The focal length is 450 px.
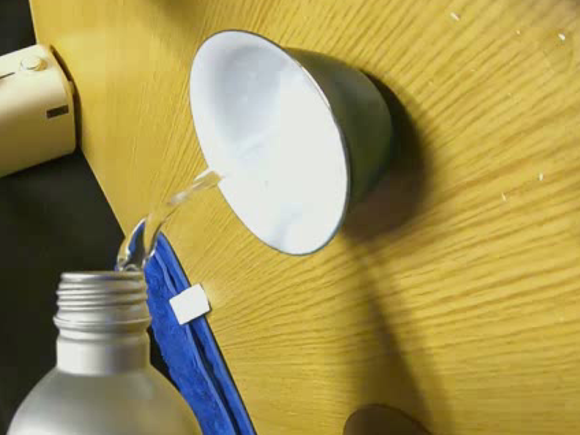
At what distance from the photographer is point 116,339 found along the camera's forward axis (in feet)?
0.321

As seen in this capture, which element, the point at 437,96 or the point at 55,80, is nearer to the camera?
the point at 437,96

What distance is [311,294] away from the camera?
0.259 metres

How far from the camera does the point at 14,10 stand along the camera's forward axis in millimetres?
488

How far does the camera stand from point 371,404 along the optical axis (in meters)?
0.233

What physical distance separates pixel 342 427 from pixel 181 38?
11.93 inches

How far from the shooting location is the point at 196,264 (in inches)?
15.44

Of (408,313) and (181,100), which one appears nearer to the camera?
(408,313)

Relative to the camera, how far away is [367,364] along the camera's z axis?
230 mm

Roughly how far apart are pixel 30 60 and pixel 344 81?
0.497 metres

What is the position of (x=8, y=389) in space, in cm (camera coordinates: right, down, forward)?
(-30.7, 21.8, 37.8)

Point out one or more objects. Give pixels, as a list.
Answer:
- wooden table (542, 261)
- teacup (290, 142)

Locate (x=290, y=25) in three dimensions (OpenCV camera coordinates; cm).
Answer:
(1.0, -9.9, 18.5)

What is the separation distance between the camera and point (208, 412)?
460 mm

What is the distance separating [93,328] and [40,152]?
53.7 cm

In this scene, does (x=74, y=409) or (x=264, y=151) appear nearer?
(x=74, y=409)

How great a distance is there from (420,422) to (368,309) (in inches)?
2.85

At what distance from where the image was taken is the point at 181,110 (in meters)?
0.303
